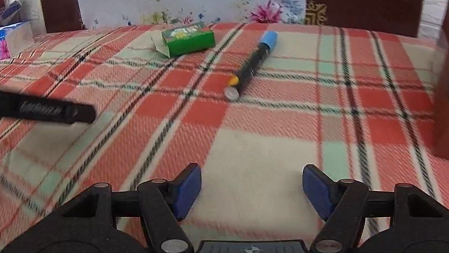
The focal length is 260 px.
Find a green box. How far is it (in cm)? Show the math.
Position in the image: (187, 39)
Opposite edges: (165, 44), (214, 34)
Size in the image = √((214 - 165)² + (44 - 34)²) = 50 px
Physical size ≈ 6.0 cm
Distance = focal length × physical size / size in the image = 260 × 6.0 / 50 = 31.2 cm
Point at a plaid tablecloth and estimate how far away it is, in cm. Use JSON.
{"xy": [286, 139], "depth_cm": 19.3}
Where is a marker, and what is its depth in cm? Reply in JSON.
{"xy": [252, 66], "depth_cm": 26.7}
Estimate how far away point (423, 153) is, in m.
0.175
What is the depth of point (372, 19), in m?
0.387
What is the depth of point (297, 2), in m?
0.398
